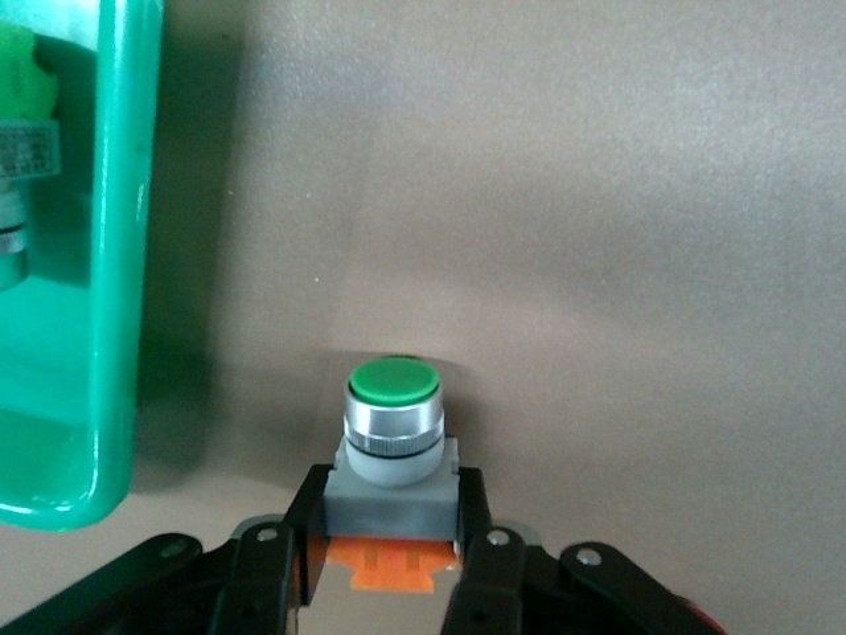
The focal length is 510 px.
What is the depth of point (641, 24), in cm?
11.7
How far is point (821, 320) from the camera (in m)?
0.139
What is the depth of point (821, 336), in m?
0.141
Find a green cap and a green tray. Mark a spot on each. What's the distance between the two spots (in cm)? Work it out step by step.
Green cap: pixel (389, 382), depth ~ 13.7 cm
Green tray: pixel (72, 318), depth ~ 15.1 cm
Gap in the image plane ~ 9.7 cm
Depth gap = 15.1 - 13.7 = 1.4 cm
Straight-line distance = sqrt(gap in the image plane**2 + depth gap**2) = sqrt(9.7**2 + 1.4**2) = 9.8 cm
